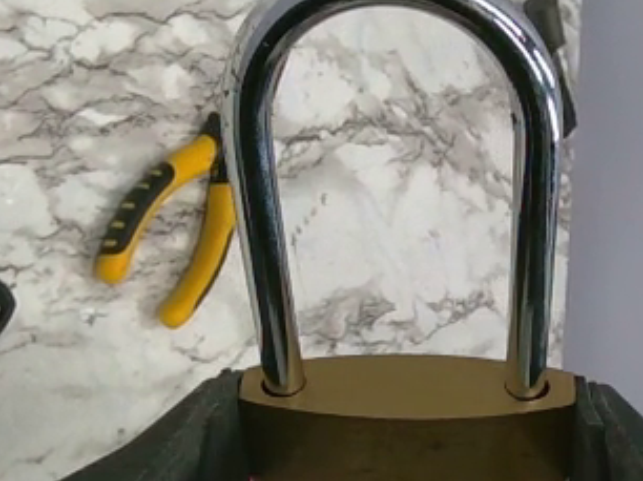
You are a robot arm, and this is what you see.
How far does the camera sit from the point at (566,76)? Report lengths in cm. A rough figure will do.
~75 cm
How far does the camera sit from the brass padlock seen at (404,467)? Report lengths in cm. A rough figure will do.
~13 cm
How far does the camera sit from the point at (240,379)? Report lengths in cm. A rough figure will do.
~14 cm
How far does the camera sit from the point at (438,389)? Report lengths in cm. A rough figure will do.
~14 cm
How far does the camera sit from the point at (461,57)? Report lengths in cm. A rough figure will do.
~60 cm
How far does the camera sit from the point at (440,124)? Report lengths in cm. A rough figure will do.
~58 cm
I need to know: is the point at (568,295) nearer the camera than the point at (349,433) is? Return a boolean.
false
